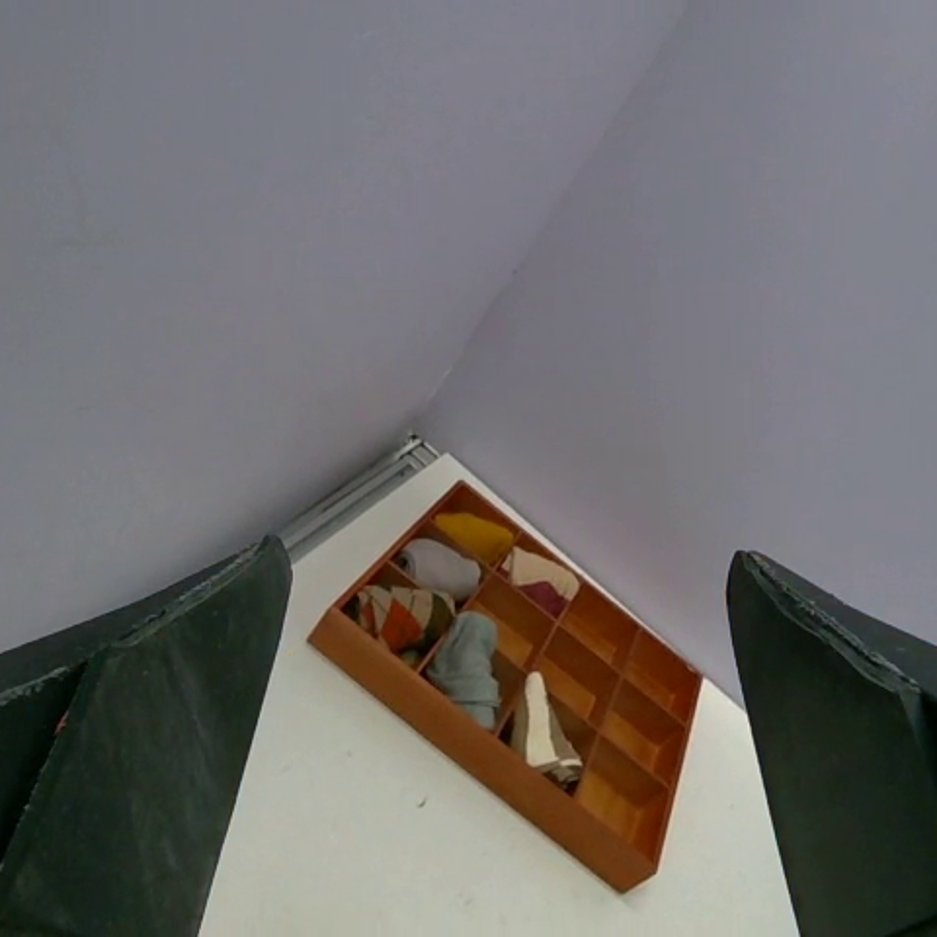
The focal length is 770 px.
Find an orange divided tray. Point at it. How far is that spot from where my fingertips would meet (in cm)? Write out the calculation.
Where the fingertips would meet: at (507, 564), depth ~ 14.9 cm
Orange divided tray: at (621, 688), depth ~ 79.3 cm
Ahead = object depth - fingertip depth = 79.3 - 14.9 = 64.4 cm
Right of the fingertips ~ 9.3 cm
Down from the fingertips ~ 20.5 cm
Total distance = sqrt(ahead**2 + right**2 + down**2) = sqrt(64.4**2 + 9.3**2 + 20.5**2) = 68.2 cm
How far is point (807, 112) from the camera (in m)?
0.663
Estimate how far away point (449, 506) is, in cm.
82.8
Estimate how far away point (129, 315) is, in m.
0.338
